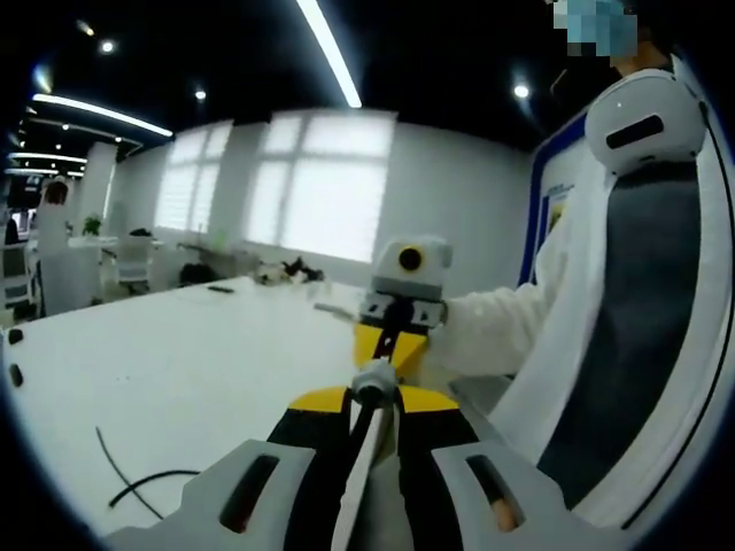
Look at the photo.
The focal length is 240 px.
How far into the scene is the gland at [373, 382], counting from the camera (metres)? about 0.108 m
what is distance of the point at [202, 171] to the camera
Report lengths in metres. about 2.560 m
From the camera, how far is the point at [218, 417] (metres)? about 0.374 m
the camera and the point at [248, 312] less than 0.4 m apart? no
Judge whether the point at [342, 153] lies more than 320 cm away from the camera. no
